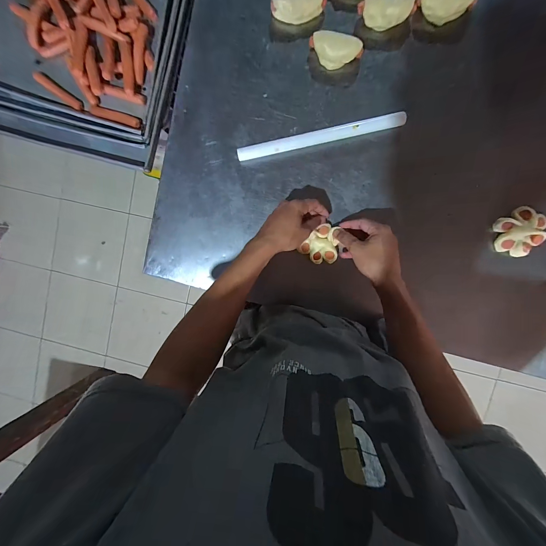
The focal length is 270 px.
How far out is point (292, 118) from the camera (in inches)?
19.61

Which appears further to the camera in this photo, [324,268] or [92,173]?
[92,173]

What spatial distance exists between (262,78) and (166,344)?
49.2 centimetres

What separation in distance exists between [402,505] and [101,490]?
21.1 cm

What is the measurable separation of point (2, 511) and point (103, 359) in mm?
1611

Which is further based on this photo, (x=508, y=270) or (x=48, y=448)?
(x=508, y=270)

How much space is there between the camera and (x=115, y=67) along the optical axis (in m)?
0.490

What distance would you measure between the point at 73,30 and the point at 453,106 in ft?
2.248

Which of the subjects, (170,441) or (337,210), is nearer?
(170,441)

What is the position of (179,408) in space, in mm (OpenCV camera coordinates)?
(-99, 142, 281)

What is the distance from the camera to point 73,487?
0.631 ft

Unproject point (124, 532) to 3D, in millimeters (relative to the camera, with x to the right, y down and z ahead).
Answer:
(-91, 159, 165)

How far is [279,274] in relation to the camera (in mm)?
626

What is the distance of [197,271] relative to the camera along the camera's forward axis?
53.8 cm

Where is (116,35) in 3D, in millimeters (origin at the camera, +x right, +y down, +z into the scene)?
(-278, -421, 474)

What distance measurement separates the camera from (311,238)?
19.25 inches

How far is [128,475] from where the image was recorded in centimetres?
20.1

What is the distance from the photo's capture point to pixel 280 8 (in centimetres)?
46.3

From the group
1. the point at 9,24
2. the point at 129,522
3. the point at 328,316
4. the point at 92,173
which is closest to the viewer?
the point at 129,522

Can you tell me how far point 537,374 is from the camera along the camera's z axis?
0.492 meters

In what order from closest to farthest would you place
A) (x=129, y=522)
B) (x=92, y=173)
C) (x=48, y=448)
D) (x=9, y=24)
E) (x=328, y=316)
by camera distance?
1. (x=129, y=522)
2. (x=48, y=448)
3. (x=328, y=316)
4. (x=9, y=24)
5. (x=92, y=173)

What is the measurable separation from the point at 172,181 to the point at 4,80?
1.252ft

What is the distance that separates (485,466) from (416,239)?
37.8cm
